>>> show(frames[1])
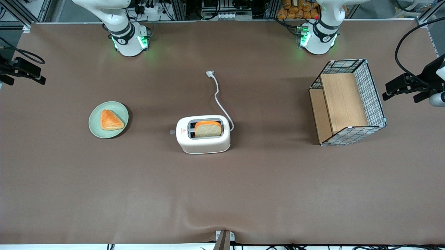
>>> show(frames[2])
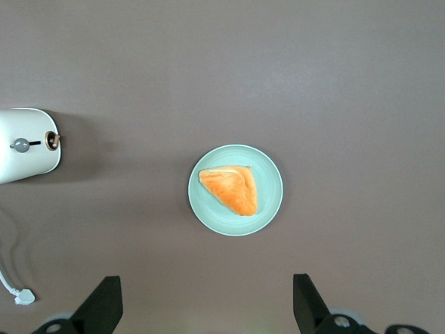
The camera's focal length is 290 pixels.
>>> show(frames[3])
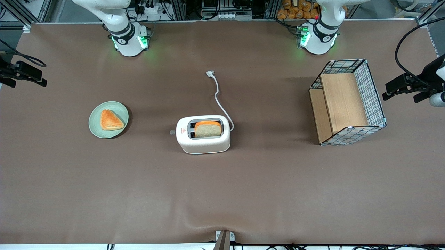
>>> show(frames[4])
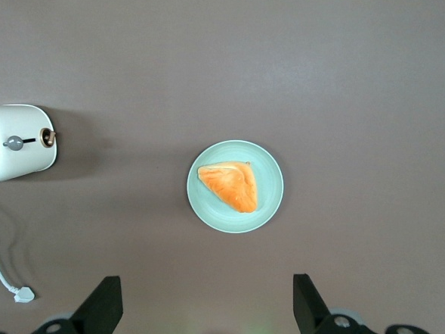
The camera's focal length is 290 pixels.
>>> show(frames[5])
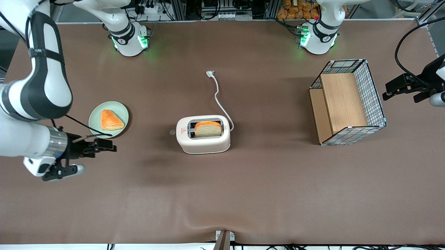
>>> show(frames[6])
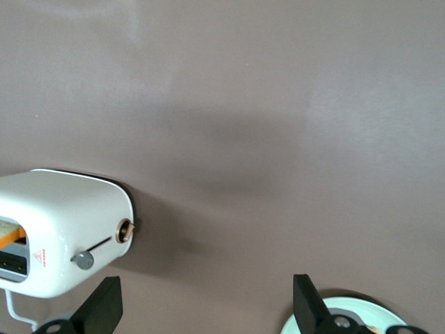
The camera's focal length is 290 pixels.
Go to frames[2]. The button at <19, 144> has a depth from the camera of 486mm.
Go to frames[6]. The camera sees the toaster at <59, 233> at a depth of 356mm.
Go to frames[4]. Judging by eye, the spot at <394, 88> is 572mm from the camera.
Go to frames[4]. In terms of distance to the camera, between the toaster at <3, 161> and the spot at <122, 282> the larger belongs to the spot at <122, 282>.
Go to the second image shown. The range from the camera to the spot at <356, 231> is 644mm.
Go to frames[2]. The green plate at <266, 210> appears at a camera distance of 630mm.
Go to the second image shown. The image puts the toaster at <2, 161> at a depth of 479mm.
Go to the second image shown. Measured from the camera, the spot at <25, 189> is 654mm away.
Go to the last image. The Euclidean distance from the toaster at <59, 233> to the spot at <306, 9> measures 426mm.
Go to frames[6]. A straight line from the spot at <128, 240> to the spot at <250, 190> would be 210mm long.
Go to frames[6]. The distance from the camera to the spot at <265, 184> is 434mm.
